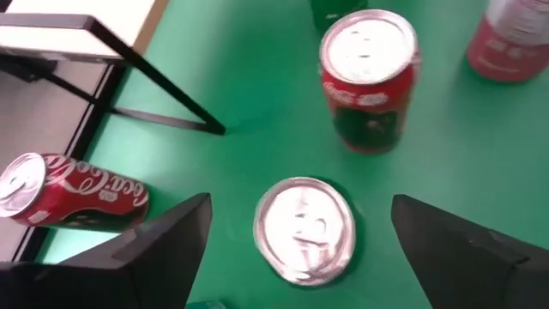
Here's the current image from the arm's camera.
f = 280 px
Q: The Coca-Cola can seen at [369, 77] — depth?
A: I'd say 6.4 in.
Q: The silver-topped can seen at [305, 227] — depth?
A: I'd say 5.8 in.
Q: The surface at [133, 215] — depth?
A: I'd say 12.1 in.
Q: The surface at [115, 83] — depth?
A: I'd say 16.4 in.
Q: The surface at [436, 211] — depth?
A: I'd say 3.4 in.
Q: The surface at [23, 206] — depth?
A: I'd say 8.6 in.
